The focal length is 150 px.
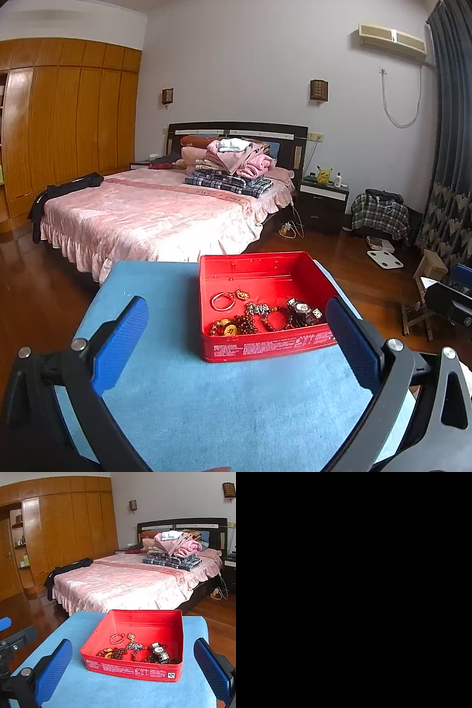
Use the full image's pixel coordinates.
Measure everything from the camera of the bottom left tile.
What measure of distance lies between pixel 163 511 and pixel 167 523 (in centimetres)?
27.3

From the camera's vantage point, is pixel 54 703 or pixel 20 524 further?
pixel 20 524

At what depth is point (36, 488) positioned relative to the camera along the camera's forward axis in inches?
93.53

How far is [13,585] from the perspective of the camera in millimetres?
2968

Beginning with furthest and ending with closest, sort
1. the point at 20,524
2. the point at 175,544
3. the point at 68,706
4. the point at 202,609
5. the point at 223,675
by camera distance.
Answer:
the point at 20,524, the point at 202,609, the point at 175,544, the point at 68,706, the point at 223,675

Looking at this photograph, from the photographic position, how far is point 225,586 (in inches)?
65.04

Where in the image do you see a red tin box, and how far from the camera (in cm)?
(133, 668), 30.0 cm

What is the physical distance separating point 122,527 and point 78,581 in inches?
108.66

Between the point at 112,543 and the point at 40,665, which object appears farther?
the point at 112,543

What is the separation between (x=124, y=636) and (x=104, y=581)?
81.4 cm

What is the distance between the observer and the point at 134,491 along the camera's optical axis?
9.492 ft

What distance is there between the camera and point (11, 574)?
2893mm

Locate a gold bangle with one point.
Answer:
(117, 638)

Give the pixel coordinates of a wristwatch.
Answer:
(160,651)

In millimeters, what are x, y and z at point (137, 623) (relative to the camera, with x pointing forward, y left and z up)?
(521, -67, -119)

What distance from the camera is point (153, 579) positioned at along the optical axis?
45.51 inches

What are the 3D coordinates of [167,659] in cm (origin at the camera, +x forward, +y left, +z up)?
(33.3, -11.9, -17.2)

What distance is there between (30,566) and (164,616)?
322.2 cm

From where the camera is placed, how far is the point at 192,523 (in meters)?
2.129

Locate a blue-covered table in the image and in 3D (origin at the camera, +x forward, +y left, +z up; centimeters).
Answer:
[128,707], at (24.7, -1.5, -24.4)

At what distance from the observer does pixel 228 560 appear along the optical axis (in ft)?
5.054
